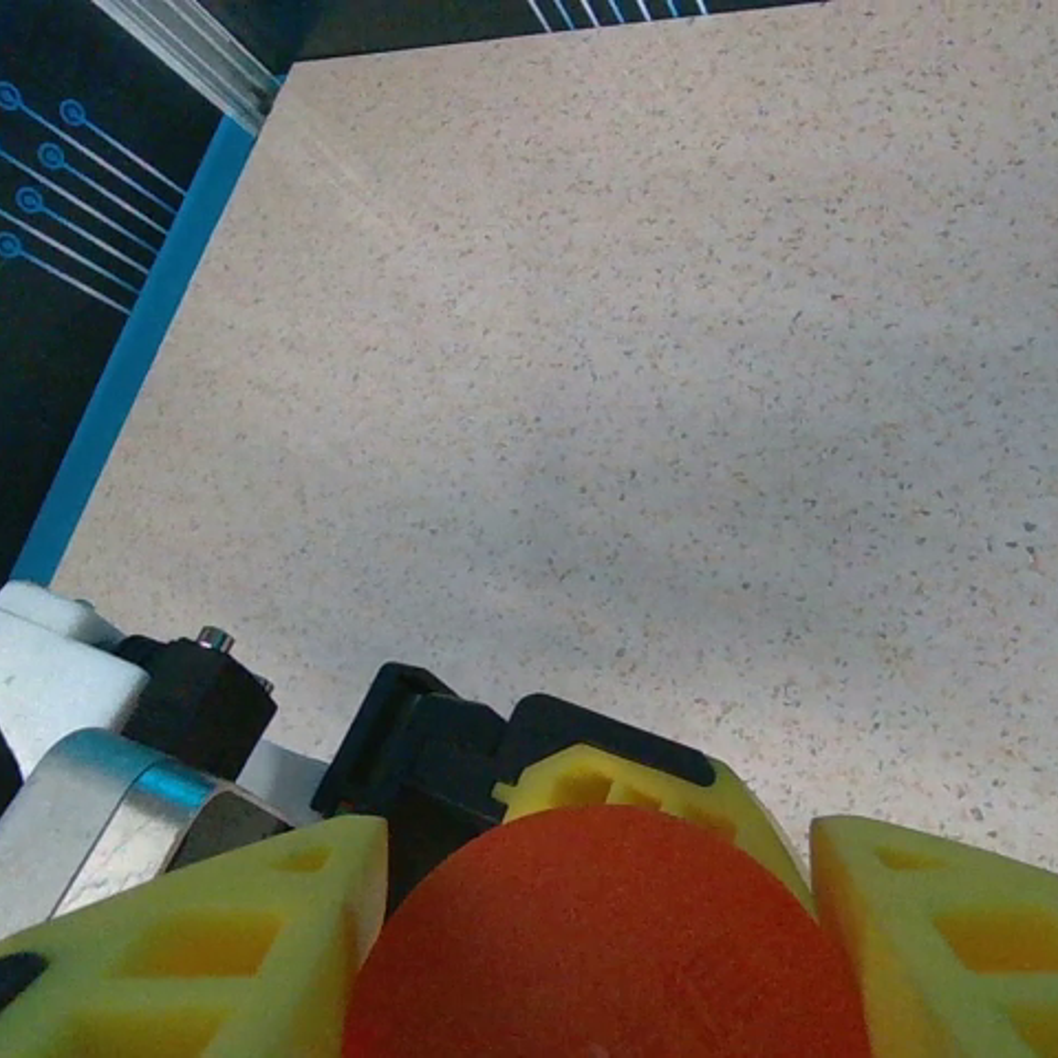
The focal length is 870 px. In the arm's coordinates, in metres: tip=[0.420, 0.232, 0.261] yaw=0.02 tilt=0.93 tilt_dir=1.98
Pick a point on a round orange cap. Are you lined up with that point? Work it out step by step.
Round orange cap: pixel (600, 937)
Spot straight below the gripper: (604, 858)
Gap right in the picture ≈ 0.006 m
Gap up in the picture ≈ -0.007 m
Picture right, in the arm's axes = (cos(yaw), sin(yaw)) = (cos(0.02), sin(0.02)) = (1.000, 0.020)
Picture up, in the arm's axes = (-sin(yaw), cos(yaw)) = (-0.020, 1.000)
Move = gap right × picture right + gap up × picture up = 0.006 × (1.000, 0.020) + (-0.007) × (-0.020, 1.000) = (0.006, -0.007) m
New position = tip + move = (0.420, 0.232) + (0.006, -0.007) = (0.426, 0.225) m
Distance to move = √(0.006² + (-0.007)²) = 0.009 m
Lined up (within 0.02 m)? 0.009 < 0.02, so yes
